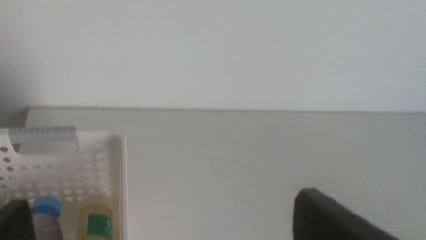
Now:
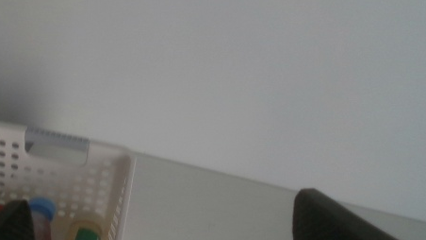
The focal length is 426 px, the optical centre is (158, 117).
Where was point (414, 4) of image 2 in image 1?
out of view
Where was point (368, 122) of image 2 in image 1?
[358, 35]
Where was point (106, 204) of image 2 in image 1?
[110, 181]
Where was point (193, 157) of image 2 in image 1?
[187, 104]
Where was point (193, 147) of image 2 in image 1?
[185, 96]
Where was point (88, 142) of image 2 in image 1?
[74, 130]
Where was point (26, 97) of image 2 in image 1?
[5, 84]
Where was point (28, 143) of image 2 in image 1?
[15, 144]
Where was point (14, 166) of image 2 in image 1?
[9, 168]
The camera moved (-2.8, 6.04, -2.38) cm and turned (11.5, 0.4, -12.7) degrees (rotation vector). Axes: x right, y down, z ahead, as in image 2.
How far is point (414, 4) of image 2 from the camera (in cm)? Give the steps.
In image 1: out of view, so can't triangulate
Depth: about 50.1 cm
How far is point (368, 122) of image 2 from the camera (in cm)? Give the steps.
In image 1: (358, 35)
Lens distortion: small
With the camera's turn undone = (358, 35) rotated by (-11.5, -0.4, 12.7) degrees = (356, 166)
Disparity in y = 166 - 122 = 44 px
Pixels from centre = 166 - 117 = 49 px
Depth = (focal length * move down - pixels from centre * move ahead) / disparity = (426 * 6.04 - 49 * (-2.38)) / 44 = (2573.04 - (-116.62)) / 44 = 2689.66 / 44 = 61.1 cm
